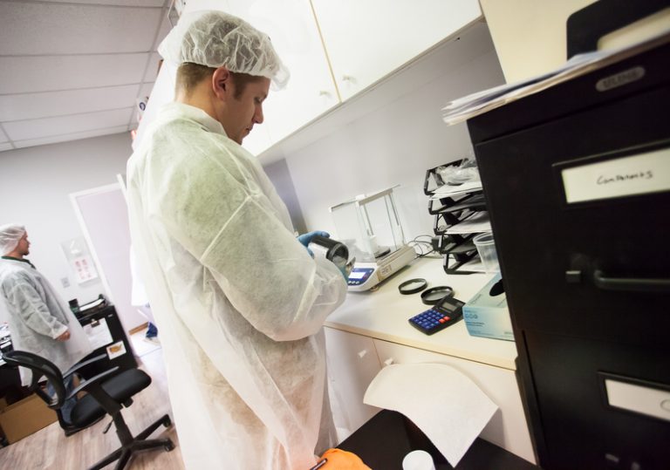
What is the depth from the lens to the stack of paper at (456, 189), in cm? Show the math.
Edge pixels: (430, 197), (482, 189)
True span across the view ≈ 15.8 cm
Span in pixels = √((482 − 430)² + (197 − 189)²) = 53 px
Focal length ≈ 320 px
Depth = focal length × true span / span in pixels = 320 × 15.8 / 53 = 95.4 cm
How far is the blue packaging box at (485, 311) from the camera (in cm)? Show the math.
Edge pixels: (498, 273), (498, 339)
True span across the view ≈ 13.9 cm
Span in pixels = 339 − 273 = 66 px
Depth = focal length × true span / span in pixels = 320 × 13.9 / 66 = 67.4 cm
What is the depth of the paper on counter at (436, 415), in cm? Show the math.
Edge pixels: (383, 367), (479, 435)
True span across the view ≈ 22.7 cm
Span in pixels = √((479 − 383)² + (435 − 367)²) = 118 px
Depth = focal length × true span / span in pixels = 320 × 22.7 / 118 = 61.6 cm
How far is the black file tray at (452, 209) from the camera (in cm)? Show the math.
Edge pixels: (450, 162), (466, 274)
True span across the view ≈ 38.7 cm
Span in pixels = √((466 − 450)² + (274 − 162)²) = 113 px
Depth = focal length × true span / span in pixels = 320 × 38.7 / 113 = 109.6 cm
